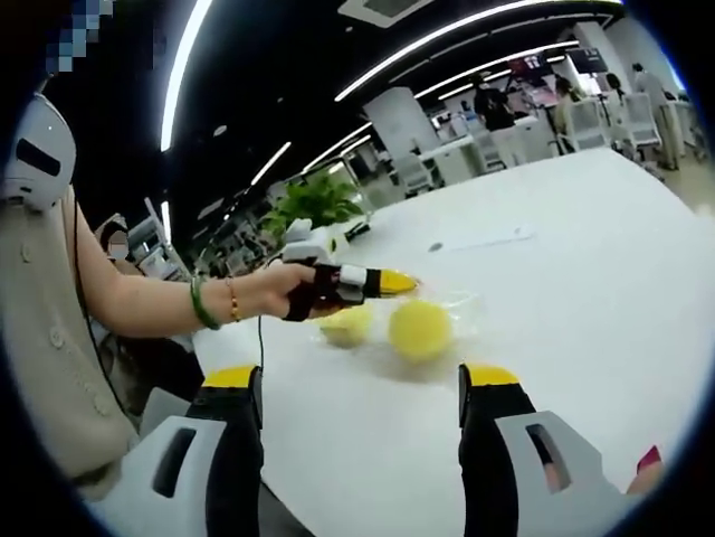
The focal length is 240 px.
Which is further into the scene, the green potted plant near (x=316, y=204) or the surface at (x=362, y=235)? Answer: Of the green potted plant near (x=316, y=204) and the surface at (x=362, y=235), the one sitting further away is the surface at (x=362, y=235).
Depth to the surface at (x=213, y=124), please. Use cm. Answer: Seen from the camera, the surface at (x=213, y=124) lies at a depth of 258.4 centimeters.
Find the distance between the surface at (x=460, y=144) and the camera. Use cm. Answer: The estimated depth of the surface at (x=460, y=144) from the camera is 266.0 centimeters.
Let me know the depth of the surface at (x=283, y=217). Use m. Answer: From the viewpoint of this photo, the surface at (x=283, y=217) is 0.825 meters away.
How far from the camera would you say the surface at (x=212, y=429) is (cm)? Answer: The distance between the lens and the surface at (x=212, y=429) is 5.3 centimeters.
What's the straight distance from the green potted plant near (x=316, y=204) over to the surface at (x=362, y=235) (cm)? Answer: The distance from the green potted plant near (x=316, y=204) to the surface at (x=362, y=235) is 29.7 centimeters.
